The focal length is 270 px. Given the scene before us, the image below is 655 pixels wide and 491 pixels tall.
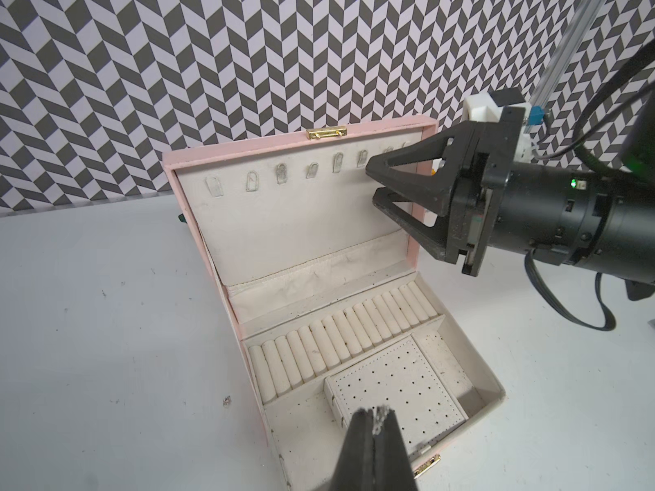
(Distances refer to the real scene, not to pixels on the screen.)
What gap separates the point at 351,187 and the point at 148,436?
32.5 cm

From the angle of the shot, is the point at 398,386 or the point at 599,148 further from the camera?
the point at 599,148

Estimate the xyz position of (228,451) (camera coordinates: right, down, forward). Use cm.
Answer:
(-10.4, 20.5, 29.1)

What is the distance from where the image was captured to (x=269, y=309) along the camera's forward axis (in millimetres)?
331

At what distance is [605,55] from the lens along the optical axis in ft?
1.851

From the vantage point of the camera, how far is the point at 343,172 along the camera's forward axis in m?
0.265

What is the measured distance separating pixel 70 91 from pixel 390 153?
47.5 centimetres

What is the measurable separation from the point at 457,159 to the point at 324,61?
415 millimetres

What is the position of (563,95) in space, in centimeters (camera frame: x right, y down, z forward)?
(59.5, -35.6, 65.6)

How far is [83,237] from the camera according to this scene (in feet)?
1.526

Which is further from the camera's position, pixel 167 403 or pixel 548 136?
pixel 548 136

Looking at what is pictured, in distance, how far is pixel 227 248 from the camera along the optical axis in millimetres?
262

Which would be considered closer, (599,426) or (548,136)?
(599,426)

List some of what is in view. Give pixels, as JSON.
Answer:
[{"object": "jewelry chain", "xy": [379, 421]}]

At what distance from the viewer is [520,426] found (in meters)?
0.309

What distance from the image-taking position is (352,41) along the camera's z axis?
1.610 ft

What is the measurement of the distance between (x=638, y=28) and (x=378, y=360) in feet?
2.588

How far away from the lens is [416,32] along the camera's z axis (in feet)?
1.684
